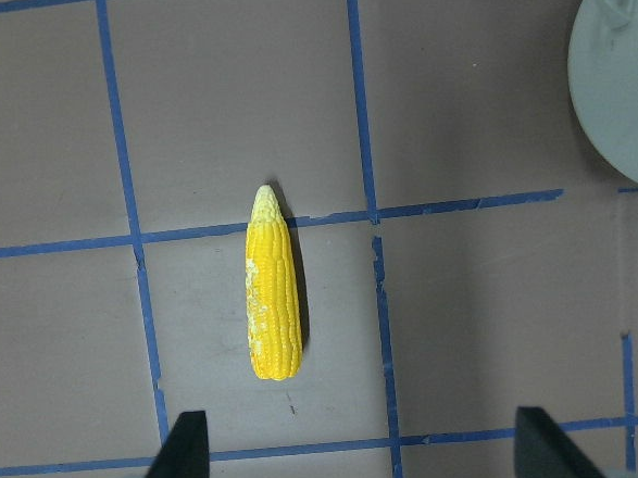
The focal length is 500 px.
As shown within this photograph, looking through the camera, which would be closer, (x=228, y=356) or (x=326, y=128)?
(x=326, y=128)

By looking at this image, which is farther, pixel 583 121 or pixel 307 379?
pixel 307 379

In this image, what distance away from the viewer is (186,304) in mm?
511

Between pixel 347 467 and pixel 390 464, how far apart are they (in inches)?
1.78

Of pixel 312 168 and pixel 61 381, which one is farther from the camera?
pixel 61 381

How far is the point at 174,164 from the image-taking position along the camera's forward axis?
1.623 ft

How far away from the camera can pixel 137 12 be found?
0.478 meters

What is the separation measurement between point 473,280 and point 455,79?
19.4 centimetres

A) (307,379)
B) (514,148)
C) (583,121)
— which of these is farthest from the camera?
(307,379)

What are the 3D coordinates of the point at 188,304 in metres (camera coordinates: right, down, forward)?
(-0.132, 0.067, 0.511)

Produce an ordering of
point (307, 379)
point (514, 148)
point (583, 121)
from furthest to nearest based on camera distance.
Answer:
point (307, 379)
point (514, 148)
point (583, 121)

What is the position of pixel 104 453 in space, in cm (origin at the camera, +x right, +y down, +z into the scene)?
(-22.7, 22.8, 53.3)

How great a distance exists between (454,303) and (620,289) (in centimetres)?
16.1

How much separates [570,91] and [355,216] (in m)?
0.222

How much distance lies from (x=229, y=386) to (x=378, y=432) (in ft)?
0.529

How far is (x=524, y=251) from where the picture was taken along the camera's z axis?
1.615 ft

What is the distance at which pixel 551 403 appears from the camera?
0.509 metres

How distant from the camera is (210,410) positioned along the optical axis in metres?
0.524

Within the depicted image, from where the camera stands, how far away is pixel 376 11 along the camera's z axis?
0.471 metres

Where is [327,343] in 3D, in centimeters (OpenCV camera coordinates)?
(0.9, 10.7, 51.1)

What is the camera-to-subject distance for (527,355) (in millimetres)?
504

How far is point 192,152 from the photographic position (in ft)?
1.616

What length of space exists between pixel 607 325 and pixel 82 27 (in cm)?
58.7
